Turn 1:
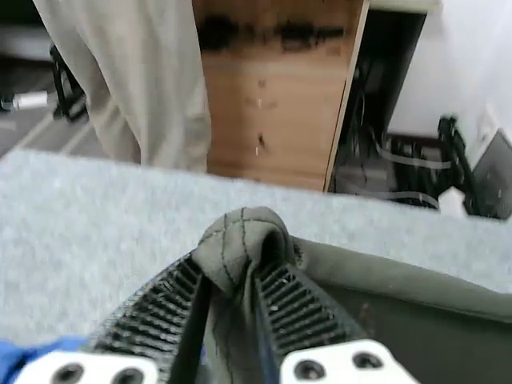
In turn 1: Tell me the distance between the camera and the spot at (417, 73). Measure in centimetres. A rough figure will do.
The spot at (417, 73) sits about 127 centimeters away.

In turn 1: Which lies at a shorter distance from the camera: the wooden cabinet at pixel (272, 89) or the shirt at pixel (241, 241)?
The closer one is the shirt.

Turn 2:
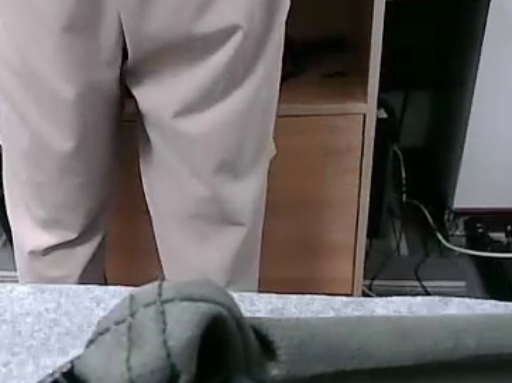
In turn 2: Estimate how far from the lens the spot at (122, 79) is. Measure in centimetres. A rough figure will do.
About 69 centimeters from the camera.

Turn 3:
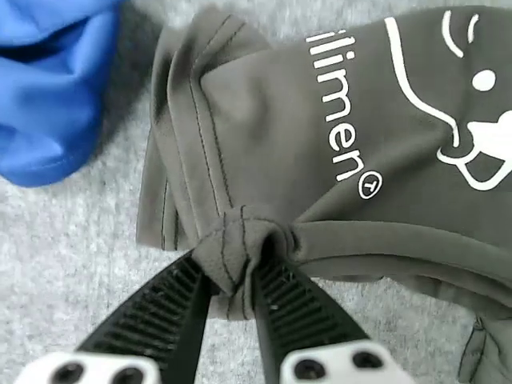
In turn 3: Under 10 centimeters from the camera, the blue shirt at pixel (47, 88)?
no

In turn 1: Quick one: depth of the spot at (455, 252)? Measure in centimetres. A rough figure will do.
Somewhere near 46 centimeters.

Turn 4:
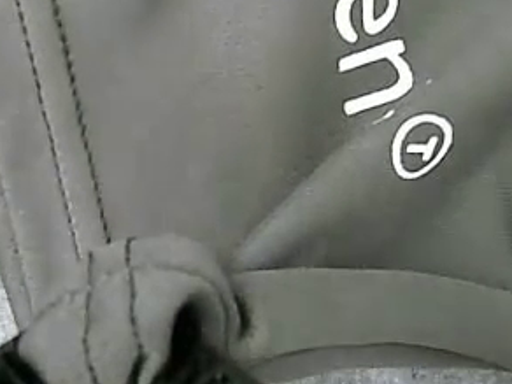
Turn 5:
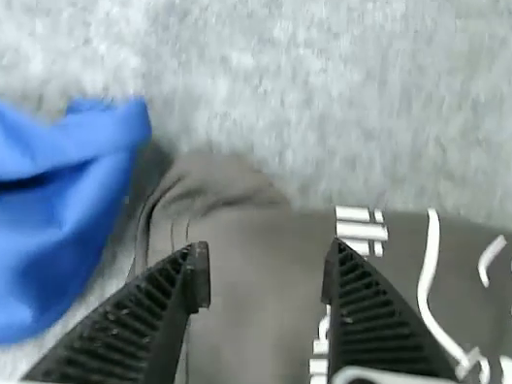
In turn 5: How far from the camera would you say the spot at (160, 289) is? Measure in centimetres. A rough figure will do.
11 centimeters.

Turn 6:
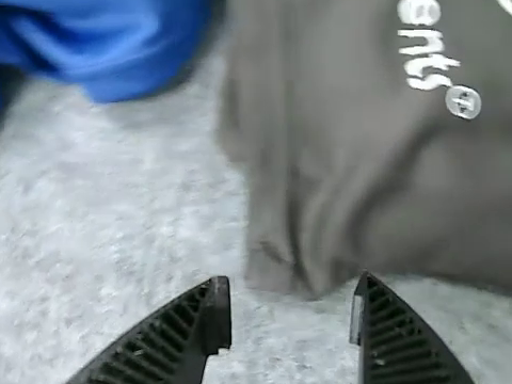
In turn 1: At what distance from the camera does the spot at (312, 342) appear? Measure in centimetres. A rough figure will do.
Approximately 8 centimeters.

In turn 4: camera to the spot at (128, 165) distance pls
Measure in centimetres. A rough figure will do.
Depth: 16 centimeters.

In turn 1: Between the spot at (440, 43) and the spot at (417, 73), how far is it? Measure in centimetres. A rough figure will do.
approx 11 centimeters

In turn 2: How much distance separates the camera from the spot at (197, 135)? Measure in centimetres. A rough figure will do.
Its depth is about 68 centimeters.

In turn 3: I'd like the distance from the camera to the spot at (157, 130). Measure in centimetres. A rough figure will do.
Roughly 17 centimeters from the viewpoint.

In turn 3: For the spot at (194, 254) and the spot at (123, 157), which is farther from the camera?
The spot at (123, 157), I'd say.

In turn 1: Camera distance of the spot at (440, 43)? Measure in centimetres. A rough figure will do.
120 centimeters or so.

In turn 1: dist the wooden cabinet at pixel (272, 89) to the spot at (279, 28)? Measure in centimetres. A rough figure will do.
I get 22 centimeters.

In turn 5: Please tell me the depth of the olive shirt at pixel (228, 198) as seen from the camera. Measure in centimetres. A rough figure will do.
Its depth is about 17 centimeters.

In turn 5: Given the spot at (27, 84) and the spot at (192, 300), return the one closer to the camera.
Pretty sure it's the spot at (192, 300).

